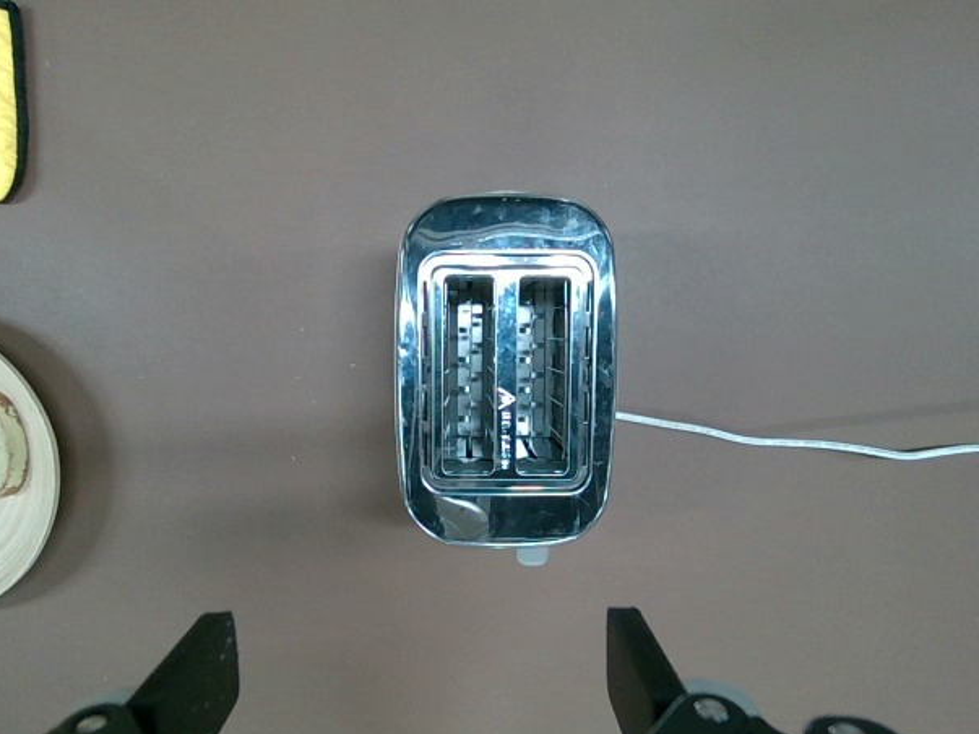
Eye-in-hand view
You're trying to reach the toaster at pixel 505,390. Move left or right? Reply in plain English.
With respect to the fingers, the toaster at pixel 505,390 is located on the right.
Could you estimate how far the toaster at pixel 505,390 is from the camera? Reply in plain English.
The depth of the toaster at pixel 505,390 is 44.0 centimetres.
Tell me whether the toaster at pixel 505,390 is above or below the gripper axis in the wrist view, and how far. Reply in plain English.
In the gripper frame, the vertical correction needed to align with the toaster at pixel 505,390 is 2.9 centimetres up.
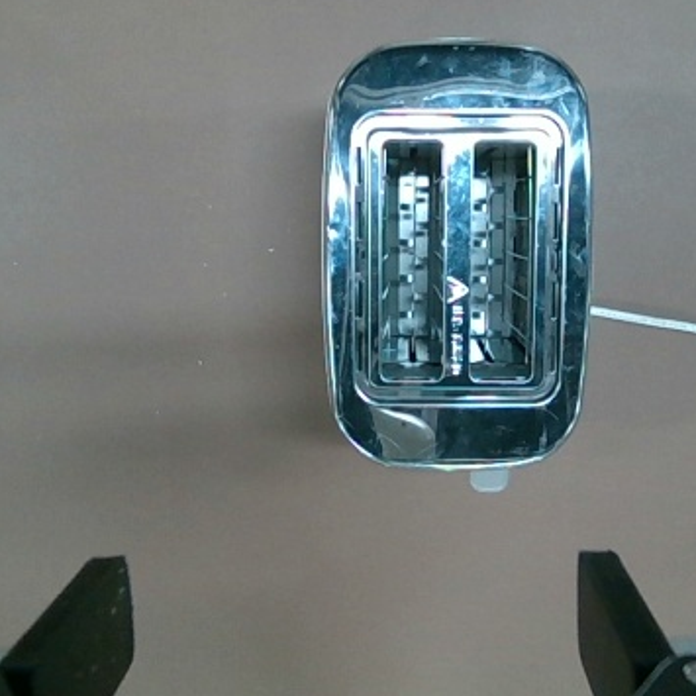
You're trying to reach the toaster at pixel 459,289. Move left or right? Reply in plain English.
With respect to the fingers, the toaster at pixel 459,289 is located on the right.
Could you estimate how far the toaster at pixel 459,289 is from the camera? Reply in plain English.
The depth of the toaster at pixel 459,289 is 44.0 centimetres.
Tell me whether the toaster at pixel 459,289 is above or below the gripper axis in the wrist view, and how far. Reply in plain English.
In the gripper frame, the vertical correction needed to align with the toaster at pixel 459,289 is 2.9 centimetres up.
